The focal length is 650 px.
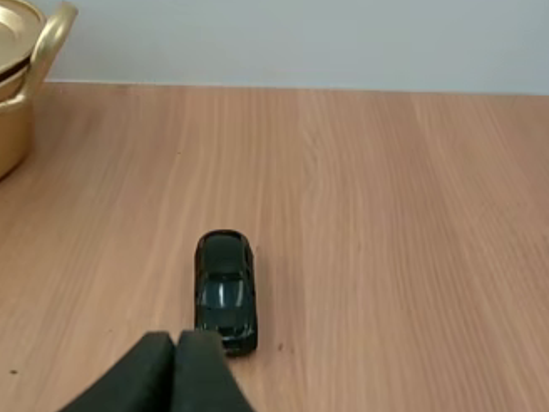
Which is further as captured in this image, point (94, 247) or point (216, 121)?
point (216, 121)

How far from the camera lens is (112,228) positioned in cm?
34.8

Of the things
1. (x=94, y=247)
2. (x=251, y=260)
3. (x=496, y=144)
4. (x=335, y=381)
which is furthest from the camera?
(x=496, y=144)

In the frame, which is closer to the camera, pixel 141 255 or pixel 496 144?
pixel 141 255

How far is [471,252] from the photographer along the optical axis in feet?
1.123

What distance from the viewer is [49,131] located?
42.9 centimetres

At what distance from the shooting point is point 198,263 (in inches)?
11.95

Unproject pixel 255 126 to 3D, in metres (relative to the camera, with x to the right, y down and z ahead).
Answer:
(-0.013, -0.054, 0.440)

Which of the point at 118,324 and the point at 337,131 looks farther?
the point at 337,131

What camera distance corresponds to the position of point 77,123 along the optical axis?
1.436 ft

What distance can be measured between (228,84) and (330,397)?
0.939 feet

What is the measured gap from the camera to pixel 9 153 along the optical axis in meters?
0.375

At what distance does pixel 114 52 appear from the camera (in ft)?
1.560

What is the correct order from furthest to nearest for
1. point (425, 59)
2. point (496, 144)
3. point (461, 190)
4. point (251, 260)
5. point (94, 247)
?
point (425, 59) > point (496, 144) > point (461, 190) > point (94, 247) > point (251, 260)

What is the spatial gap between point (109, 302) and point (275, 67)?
24.4 centimetres

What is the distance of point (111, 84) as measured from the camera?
19.15 inches

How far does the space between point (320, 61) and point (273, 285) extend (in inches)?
8.62

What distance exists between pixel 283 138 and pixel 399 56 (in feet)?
0.380

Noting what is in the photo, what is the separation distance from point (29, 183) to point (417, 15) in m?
0.285

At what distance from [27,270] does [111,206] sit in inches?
2.46

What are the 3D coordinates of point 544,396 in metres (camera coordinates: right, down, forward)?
(0.110, 0.077, 0.270)

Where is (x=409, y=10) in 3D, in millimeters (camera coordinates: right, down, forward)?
(94, -137, 454)

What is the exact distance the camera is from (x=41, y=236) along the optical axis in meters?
0.340
